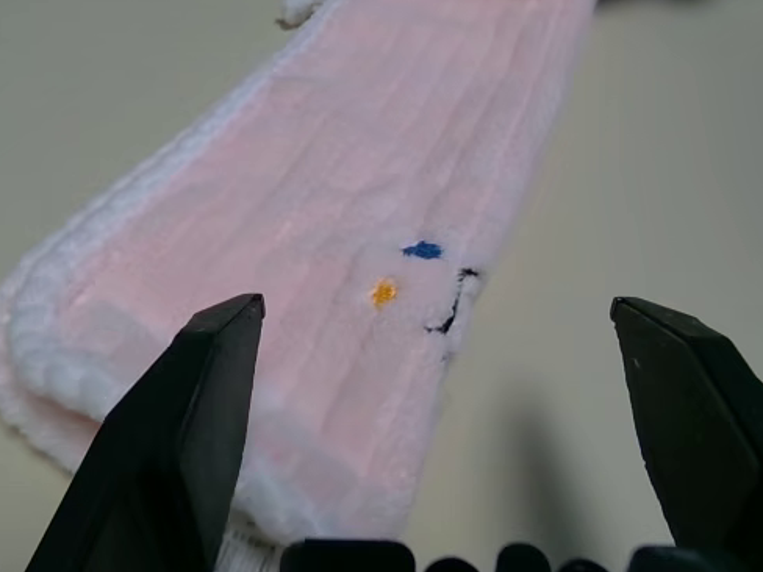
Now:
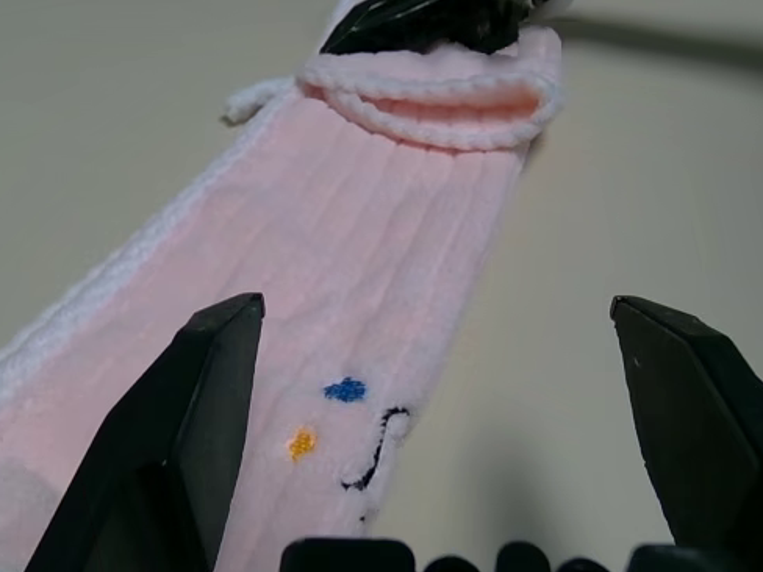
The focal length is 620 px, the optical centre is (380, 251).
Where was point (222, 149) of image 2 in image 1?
[283, 43]
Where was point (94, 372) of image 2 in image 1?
[178, 229]
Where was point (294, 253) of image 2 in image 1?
[362, 135]
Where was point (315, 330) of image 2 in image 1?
[387, 200]
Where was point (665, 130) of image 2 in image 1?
[718, 44]
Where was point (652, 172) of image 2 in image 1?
[706, 81]
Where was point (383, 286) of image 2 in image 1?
[451, 166]
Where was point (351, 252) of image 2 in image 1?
[417, 136]
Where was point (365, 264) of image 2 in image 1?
[431, 147]
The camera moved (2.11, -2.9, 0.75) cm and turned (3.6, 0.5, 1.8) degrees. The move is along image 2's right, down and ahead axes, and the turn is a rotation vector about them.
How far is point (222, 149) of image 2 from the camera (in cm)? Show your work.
Same point in image 1: (283, 43)
Lens distortion: small
With the camera's turn undone = (283, 43) rotated by (-3.6, -0.5, -1.8) degrees = (274, 88)
Disparity in y = 88 − 149 = -61 px
Pixels from centre = 88 − 251 = -163 px
Depth = (focal length × move down − pixels from centre × move ahead) ÷ disparity = (620 × (-2.9) − (-163) × 0.75) ÷ (-61) = (-1798 − (-122.25)) ÷ (-61) = -1675.75 ÷ (-61) = 27.5 cm
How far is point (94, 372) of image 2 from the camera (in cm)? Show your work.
Same point in image 1: (178, 229)
Lens distortion: small
With the camera's turn undone = (178, 229) rotated by (-3.6, -0.5, -1.8) degrees = (172, 274)
Disparity in y = 274 − 372 = -98 px
Pixels from centre = 274 − 251 = 23 px
Depth = (focal length × move down − pixels from centre × move ahead) ÷ disparity = (620 × (-2.9) − 23 × 0.75) ÷ (-98) = (-1798 − 17.25) ÷ (-98) = -1815.25 ÷ (-98) = 18.5 cm
